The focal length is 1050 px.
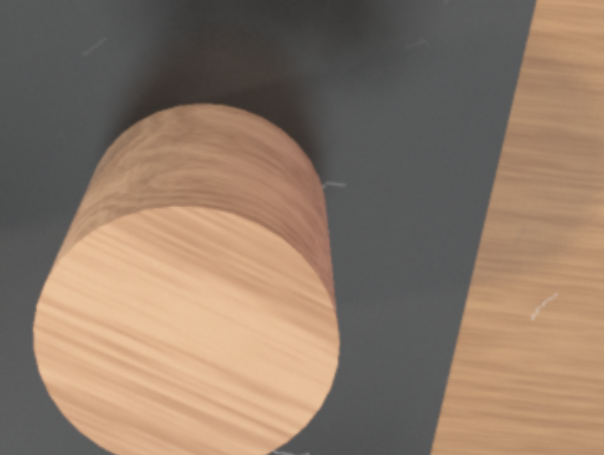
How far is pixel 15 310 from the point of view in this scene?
253mm

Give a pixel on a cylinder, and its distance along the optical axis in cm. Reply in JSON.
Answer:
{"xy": [193, 294], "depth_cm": 18.7}

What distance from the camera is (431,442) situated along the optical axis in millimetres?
271

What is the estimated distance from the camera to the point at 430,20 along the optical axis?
22.6cm

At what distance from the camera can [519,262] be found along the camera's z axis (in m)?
0.250

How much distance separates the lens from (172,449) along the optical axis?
0.659 ft

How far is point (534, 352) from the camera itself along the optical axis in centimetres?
26.1
